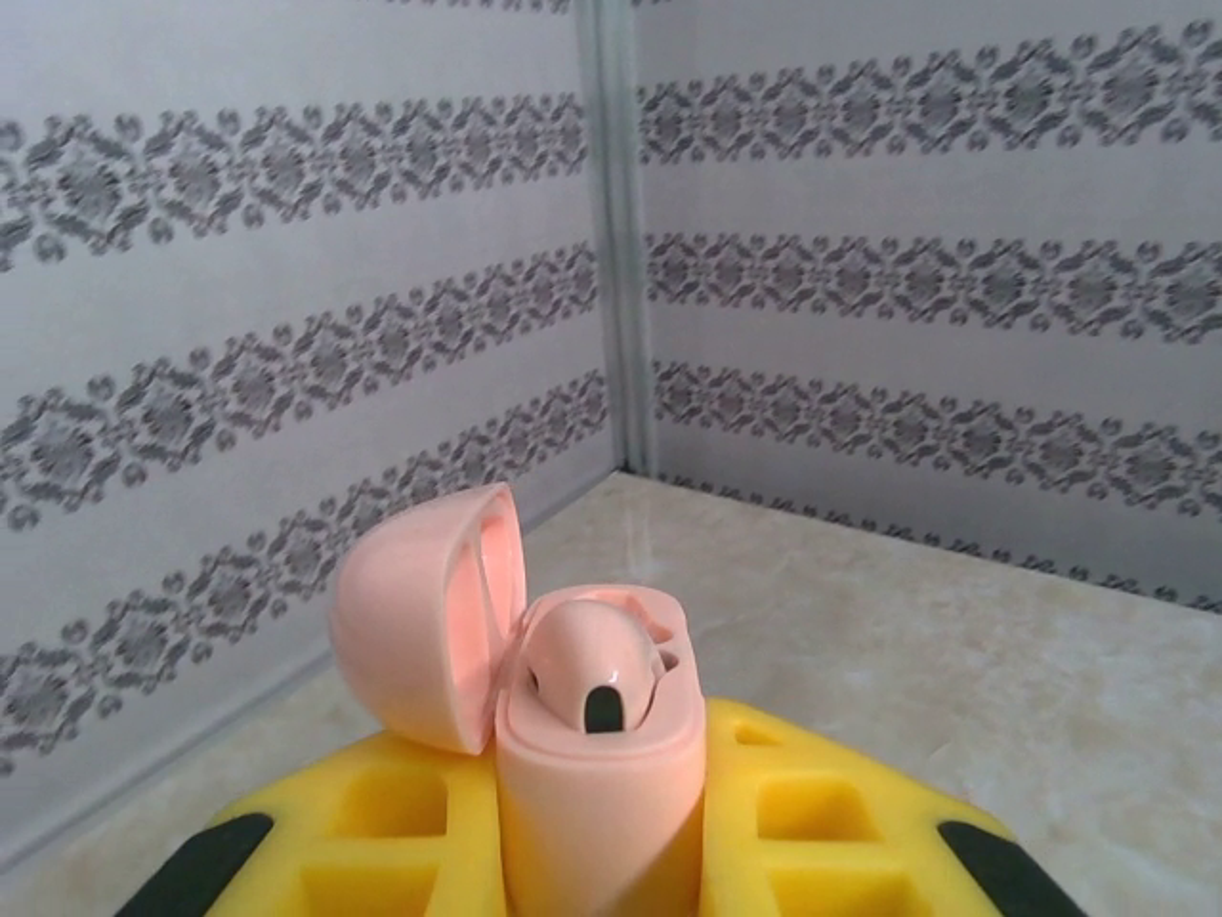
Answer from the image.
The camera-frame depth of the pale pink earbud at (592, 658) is 7.0 cm.
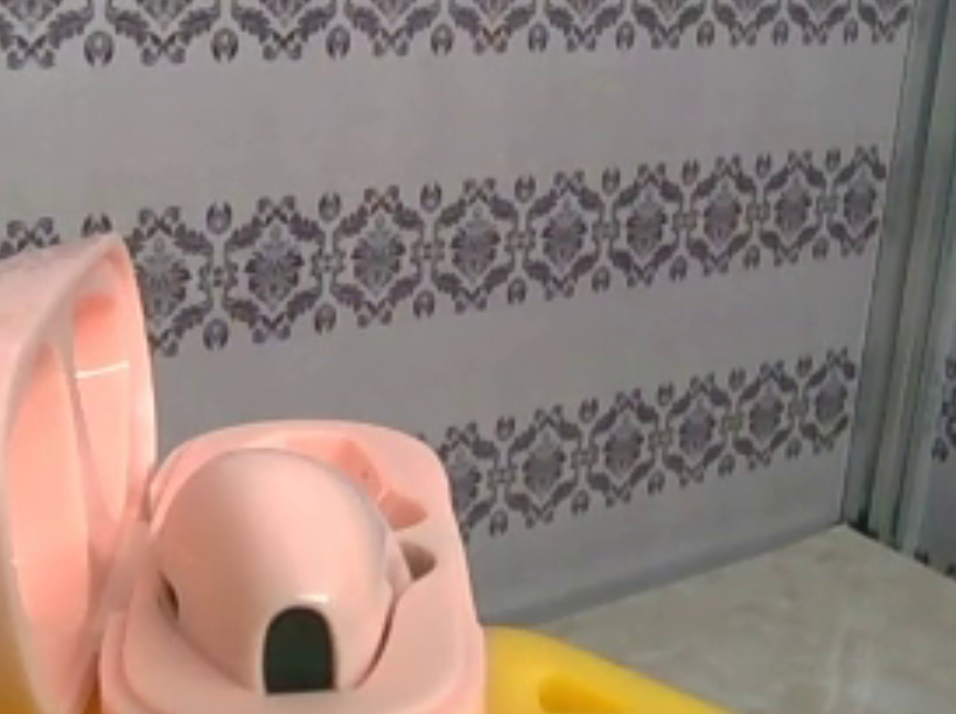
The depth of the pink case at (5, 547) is 6.5 cm.
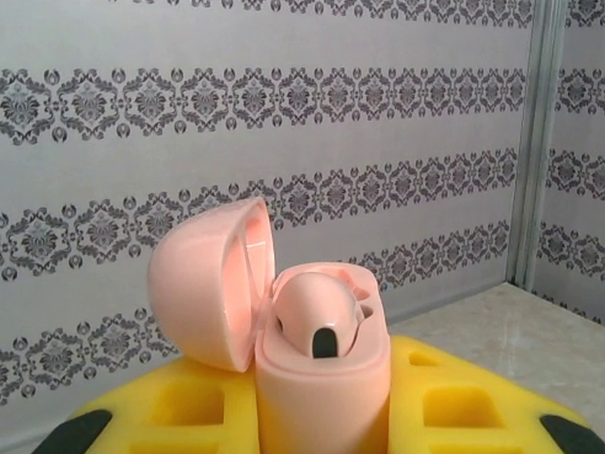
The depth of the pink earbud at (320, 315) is 6.8 cm.
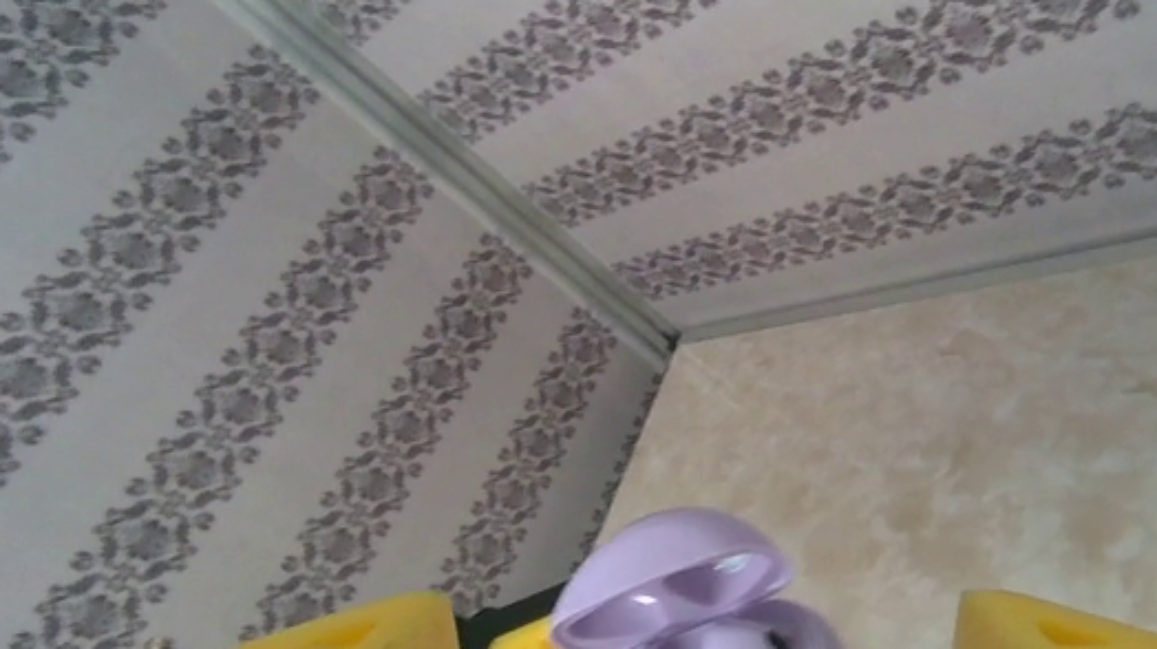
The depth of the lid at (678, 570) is 15.3 cm.
